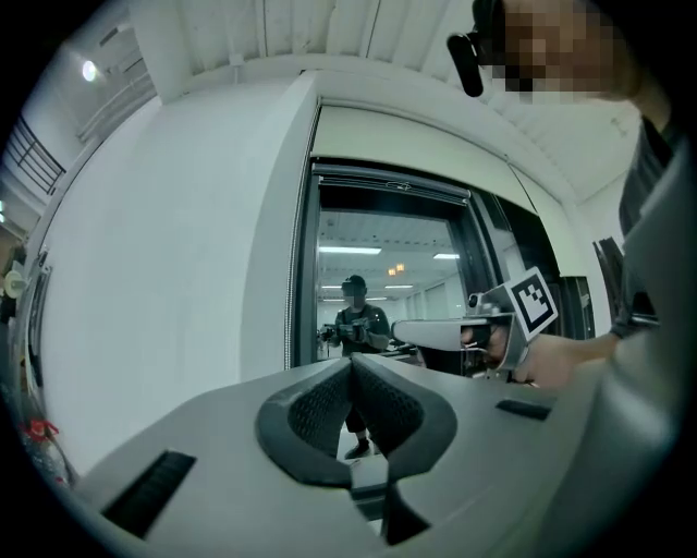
[request] Estimate the distance between the camera and the point at (480, 265).
[reply] Roughly 65.5 cm.
[request] Estimate the distance between the camera and the point at (469, 216).
[reply] Roughly 70.0 cm.
[request] Estimate the distance between the camera and the point at (367, 206).
[reply] Roughly 73.8 cm.
[request] Estimate the distance between the camera and the point at (235, 217).
[reply] Roughly 22.7 cm.
[request] Estimate the distance between the camera and the point at (270, 165).
[reply] Roughly 27.0 cm.
[request] Estimate the distance between the camera and the point at (315, 346).
[reply] Roughly 44.9 cm.
[request] The point at (381, 415): less than 14 cm from camera? Reply YES or NO.
[reply] YES.
